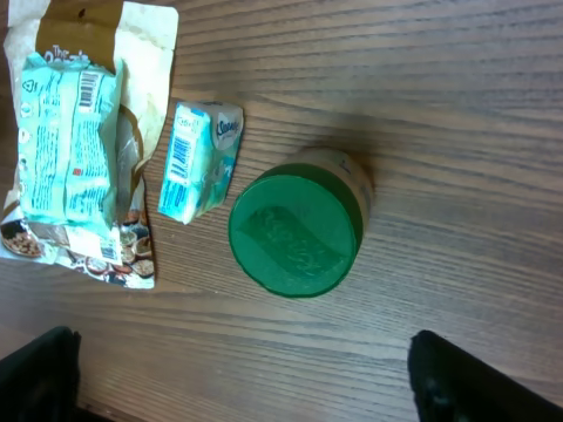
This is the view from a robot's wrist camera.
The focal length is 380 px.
Prompt: Suppose the image is a map with north at the bottom. Is the printed barcode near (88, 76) north of the green-lidded jar?
Response: no

Prompt: If every pixel's y is replaced by the image height minus y, which side of the printed barcode does the green-lidded jar land on, right or left?
Response: right

Prompt: In a depth visualization where nearer surfaces are drawn brighter, which would appear darker, the printed barcode or the green-lidded jar?
Response: the printed barcode

Prompt: Consider two statements: the printed barcode is to the right of the green-lidded jar, and the printed barcode is to the left of the green-lidded jar. Which statement holds, the first claim or the second claim?
Response: the second claim

Prompt: If a horizontal line swept up the image from its bottom edge, which would it touch first, the green-lidded jar or the printed barcode?
Response: the green-lidded jar

